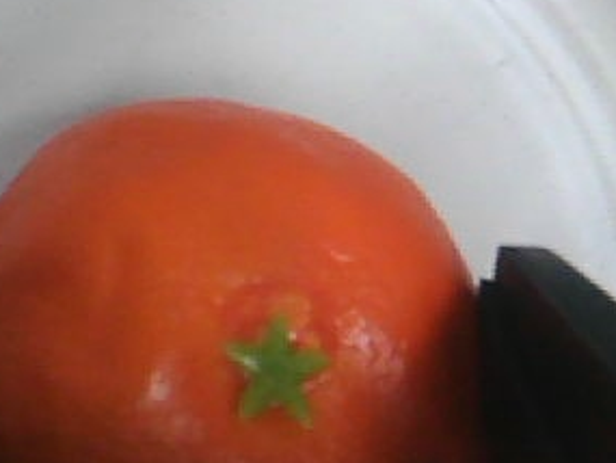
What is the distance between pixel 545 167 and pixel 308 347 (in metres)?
0.11

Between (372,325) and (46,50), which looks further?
(46,50)

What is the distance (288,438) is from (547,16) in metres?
0.12

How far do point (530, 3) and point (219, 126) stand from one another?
0.10 metres

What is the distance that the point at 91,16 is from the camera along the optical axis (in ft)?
0.59

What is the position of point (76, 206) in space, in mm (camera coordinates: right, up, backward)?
(-24, 2, -109)

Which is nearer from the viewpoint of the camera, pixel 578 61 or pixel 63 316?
pixel 63 316

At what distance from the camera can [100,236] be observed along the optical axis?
10.6cm

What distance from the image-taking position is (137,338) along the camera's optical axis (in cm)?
10.0

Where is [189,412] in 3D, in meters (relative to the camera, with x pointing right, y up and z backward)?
(-0.011, -0.016, -0.099)

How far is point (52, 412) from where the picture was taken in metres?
0.10

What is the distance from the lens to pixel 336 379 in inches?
4.04

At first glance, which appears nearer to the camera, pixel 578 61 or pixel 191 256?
pixel 191 256

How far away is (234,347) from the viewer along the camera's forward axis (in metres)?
0.10

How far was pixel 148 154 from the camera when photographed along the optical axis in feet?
0.37

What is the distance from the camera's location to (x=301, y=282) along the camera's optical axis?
10.4 centimetres

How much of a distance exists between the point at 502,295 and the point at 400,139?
0.08 m

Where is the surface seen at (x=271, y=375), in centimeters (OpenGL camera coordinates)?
(-0.3, -1.3, -10.1)

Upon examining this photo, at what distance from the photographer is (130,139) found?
116 mm

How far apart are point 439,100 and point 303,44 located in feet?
0.09

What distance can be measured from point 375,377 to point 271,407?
0.035ft
